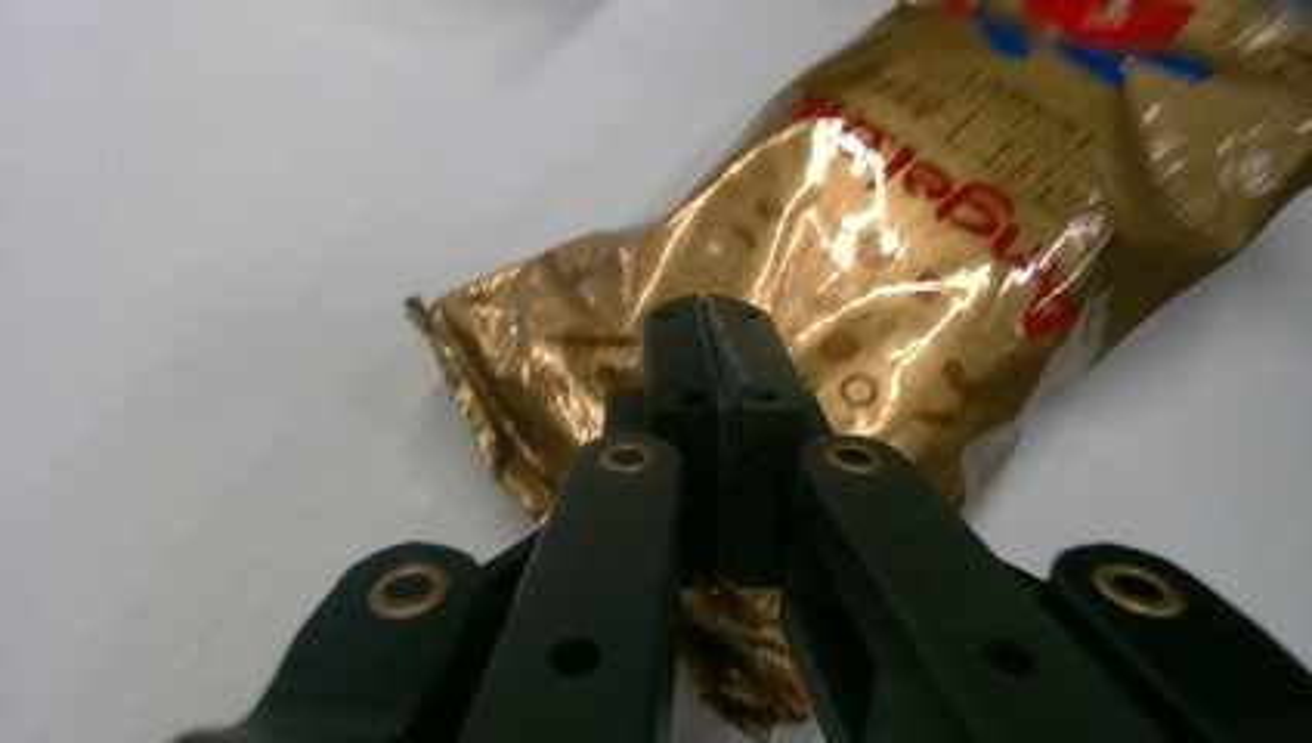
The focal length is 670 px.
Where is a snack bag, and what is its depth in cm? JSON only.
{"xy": [867, 261], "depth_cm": 11.3}
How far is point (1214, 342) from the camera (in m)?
0.153
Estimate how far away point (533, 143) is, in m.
0.168
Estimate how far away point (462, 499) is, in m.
0.121
